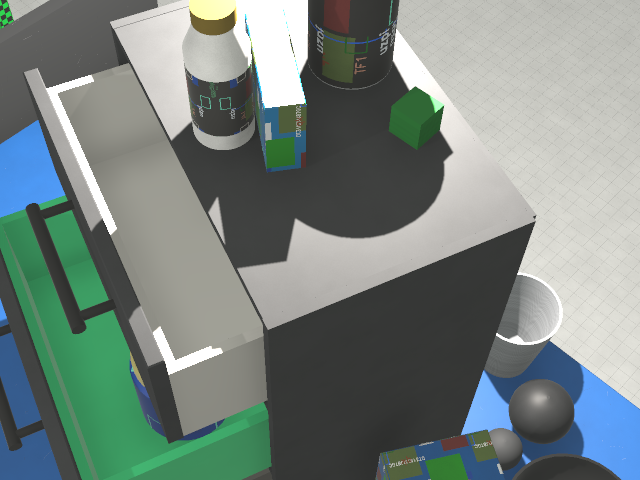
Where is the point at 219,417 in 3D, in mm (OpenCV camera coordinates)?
(-75, 132, 707)

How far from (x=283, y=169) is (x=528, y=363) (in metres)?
0.460

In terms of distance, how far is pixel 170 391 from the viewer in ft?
2.088

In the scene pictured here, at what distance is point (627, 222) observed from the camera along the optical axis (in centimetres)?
226.0

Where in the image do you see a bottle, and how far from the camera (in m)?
[219,75], 0.626 m

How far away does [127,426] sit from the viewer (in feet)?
2.780

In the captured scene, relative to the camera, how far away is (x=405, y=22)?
8.659 feet

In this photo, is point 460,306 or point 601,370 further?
point 601,370

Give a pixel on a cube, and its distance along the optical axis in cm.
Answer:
(416, 117), 67.3 cm

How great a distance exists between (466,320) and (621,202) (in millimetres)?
1681

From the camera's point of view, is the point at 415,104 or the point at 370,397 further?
the point at 370,397

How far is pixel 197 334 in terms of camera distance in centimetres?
75.0

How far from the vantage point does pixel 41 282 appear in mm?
932

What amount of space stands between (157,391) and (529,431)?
47.2 centimetres

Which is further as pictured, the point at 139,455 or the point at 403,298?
the point at 139,455

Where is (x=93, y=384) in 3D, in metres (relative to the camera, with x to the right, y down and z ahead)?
(-0.208, 0.132, 0.870)

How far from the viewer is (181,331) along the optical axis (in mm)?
751

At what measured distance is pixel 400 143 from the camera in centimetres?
69.5

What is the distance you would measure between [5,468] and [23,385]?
0.094 m
